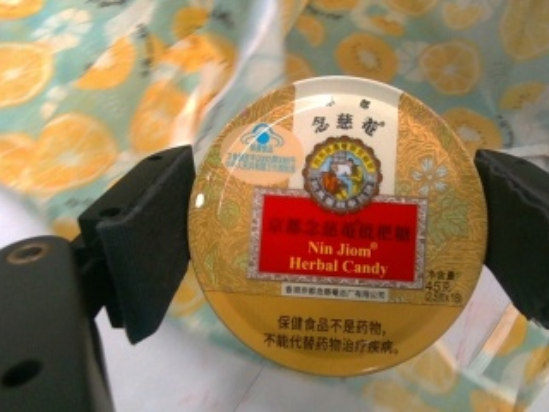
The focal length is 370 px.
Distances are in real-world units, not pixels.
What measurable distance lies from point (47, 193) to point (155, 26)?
0.12m

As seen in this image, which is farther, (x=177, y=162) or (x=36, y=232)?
(x=36, y=232)

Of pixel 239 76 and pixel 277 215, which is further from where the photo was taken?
pixel 239 76

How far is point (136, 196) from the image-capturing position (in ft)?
0.25

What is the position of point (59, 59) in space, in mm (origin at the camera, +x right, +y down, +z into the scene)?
(-141, -96, 256)

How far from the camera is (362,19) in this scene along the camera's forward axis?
0.953ft

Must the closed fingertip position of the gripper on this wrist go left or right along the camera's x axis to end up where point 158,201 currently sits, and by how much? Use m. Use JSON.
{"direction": "left", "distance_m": 0.039}

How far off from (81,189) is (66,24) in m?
0.14

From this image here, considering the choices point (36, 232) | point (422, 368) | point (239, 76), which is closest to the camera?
point (422, 368)

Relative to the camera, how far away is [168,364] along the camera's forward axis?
207mm

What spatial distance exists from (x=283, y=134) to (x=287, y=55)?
0.714 ft

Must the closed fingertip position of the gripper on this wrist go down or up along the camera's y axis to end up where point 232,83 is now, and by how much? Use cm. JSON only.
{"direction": "up", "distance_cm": 7.8}

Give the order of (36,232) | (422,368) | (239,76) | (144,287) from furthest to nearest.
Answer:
(239,76) > (36,232) > (422,368) > (144,287)

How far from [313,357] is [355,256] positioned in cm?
2.3

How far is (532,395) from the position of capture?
8.09 inches

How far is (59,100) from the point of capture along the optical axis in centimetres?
24.8

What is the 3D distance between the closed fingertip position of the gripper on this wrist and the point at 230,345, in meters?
0.14

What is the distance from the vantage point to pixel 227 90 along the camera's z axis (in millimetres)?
251

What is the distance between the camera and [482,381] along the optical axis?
0.671ft

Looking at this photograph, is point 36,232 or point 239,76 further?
point 239,76

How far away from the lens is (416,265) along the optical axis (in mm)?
77

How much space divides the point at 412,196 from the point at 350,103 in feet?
0.08

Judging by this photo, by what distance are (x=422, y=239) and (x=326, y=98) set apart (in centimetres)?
3.7

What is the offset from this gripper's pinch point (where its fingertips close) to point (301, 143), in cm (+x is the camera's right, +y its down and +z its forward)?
(-0.8, -0.9, -2.7)

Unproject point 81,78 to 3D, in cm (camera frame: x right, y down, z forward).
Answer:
(-11.4, -7.6, 23.2)

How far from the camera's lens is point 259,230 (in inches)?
3.14

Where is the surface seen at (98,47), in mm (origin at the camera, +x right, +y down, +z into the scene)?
(-118, -107, 261)
